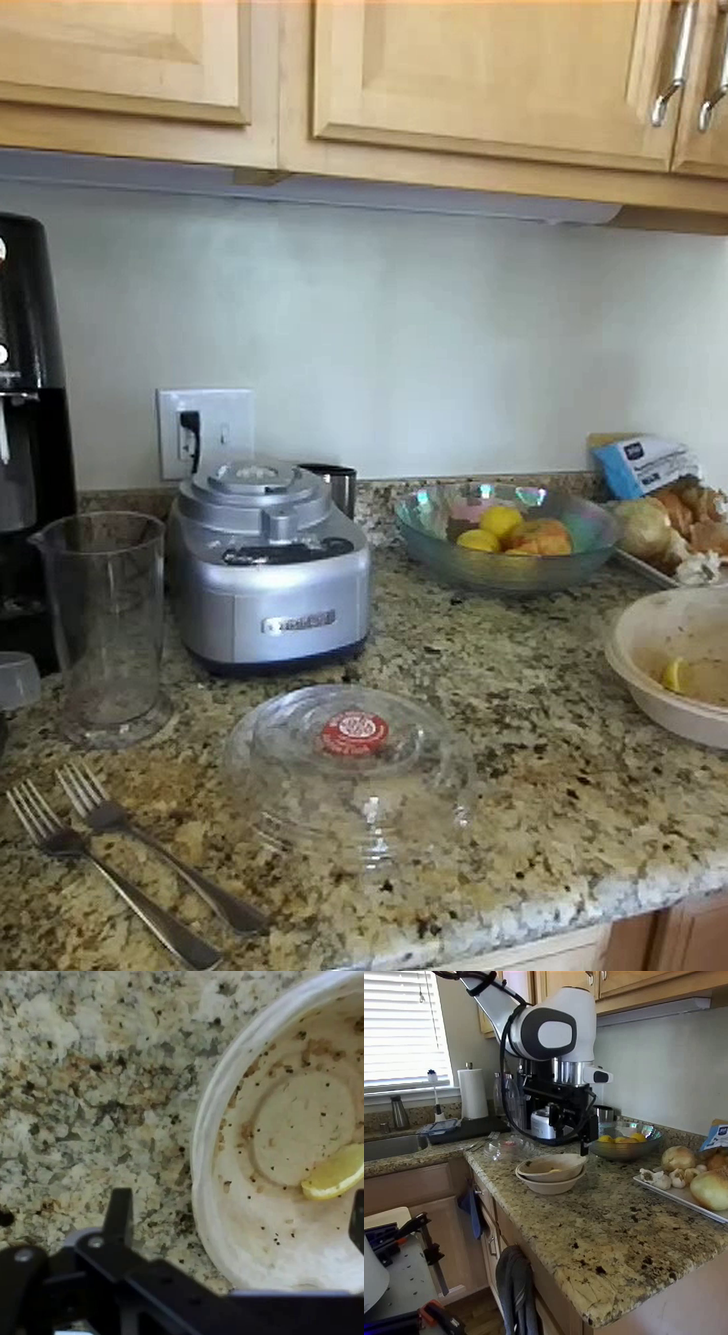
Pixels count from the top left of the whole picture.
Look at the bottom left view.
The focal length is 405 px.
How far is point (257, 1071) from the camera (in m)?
0.255
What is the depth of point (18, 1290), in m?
0.094
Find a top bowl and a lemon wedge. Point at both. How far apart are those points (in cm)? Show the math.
Top bowl: pixel (304, 1120), depth ≈ 28.0 cm
Lemon wedge: pixel (337, 1172), depth ≈ 28.9 cm
Difference across the image ≈ 4.5 cm
Depth difference = 28.9 - 28.0 = 0.9 cm
Distance = √(difference across the image² + depth difference²) = √(4.5² + 0.9²) = 4.6 cm
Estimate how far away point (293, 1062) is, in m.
0.262
